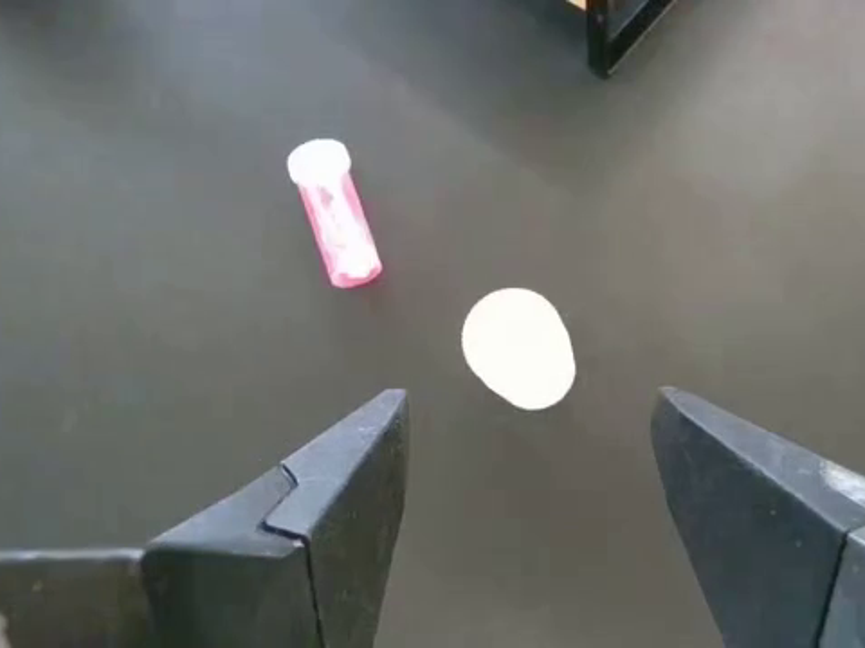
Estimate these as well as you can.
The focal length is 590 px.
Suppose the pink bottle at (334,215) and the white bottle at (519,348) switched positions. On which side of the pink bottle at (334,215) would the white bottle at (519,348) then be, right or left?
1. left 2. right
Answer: 1
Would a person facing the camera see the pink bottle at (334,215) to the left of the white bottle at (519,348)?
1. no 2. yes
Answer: 1
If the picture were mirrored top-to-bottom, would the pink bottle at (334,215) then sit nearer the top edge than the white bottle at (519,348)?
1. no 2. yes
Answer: 1
